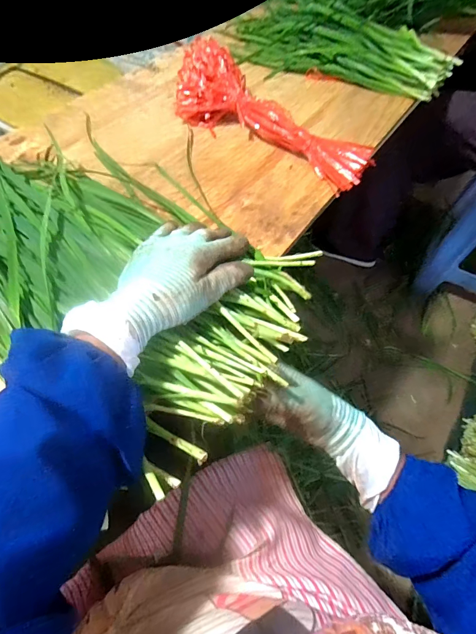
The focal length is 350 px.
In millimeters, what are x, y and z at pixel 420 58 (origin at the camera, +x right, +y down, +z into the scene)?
(303, -430, 578)

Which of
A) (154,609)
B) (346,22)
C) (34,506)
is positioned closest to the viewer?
(34,506)

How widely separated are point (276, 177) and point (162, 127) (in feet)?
0.68

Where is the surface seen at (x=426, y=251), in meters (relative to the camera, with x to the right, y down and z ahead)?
(0.620, -0.217, 1.146)

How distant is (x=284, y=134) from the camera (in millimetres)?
483

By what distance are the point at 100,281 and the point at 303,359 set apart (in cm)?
75.3

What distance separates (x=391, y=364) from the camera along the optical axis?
1008mm

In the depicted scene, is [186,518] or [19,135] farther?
[19,135]

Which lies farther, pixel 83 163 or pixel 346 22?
pixel 346 22

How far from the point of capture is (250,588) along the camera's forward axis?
31.9cm

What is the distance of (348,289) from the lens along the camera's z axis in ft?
3.89

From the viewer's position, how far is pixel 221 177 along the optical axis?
1.545ft

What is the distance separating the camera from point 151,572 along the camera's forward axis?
14.23 inches

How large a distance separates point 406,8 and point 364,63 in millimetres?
228

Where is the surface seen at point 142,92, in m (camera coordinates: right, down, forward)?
(-0.163, -0.382, 0.592)

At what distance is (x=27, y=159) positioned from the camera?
488mm

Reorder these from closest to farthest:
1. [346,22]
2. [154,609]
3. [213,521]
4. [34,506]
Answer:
1. [34,506]
2. [154,609]
3. [213,521]
4. [346,22]

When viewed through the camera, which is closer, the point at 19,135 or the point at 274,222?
the point at 274,222

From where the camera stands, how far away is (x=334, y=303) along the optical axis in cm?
111.8

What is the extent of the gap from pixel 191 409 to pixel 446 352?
42.17 inches

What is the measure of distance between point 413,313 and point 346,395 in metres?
0.39

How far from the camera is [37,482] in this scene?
195mm

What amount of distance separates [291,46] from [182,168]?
0.39 metres
